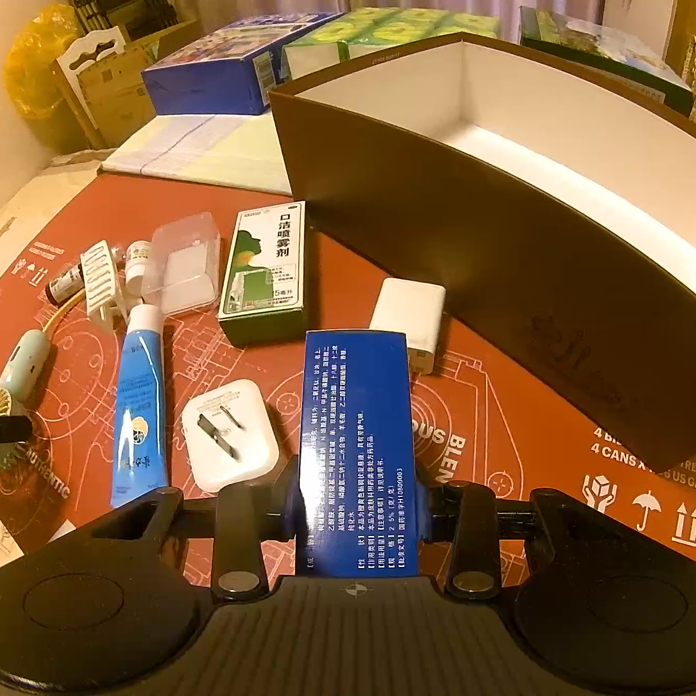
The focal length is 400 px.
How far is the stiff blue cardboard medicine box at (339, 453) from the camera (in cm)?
11.3
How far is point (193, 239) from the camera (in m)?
0.298
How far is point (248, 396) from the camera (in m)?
0.211
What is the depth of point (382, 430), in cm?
11.7
